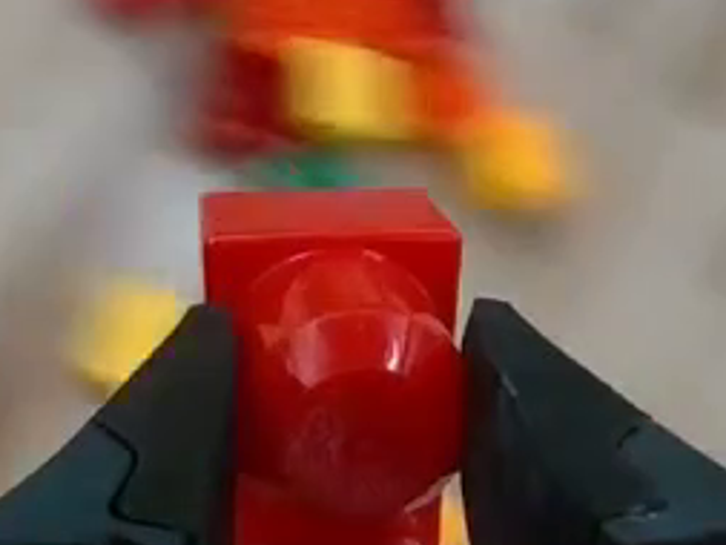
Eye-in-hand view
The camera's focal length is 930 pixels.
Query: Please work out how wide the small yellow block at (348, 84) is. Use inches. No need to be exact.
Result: The physical width of the small yellow block at (348, 84) comes out to 2 inches.
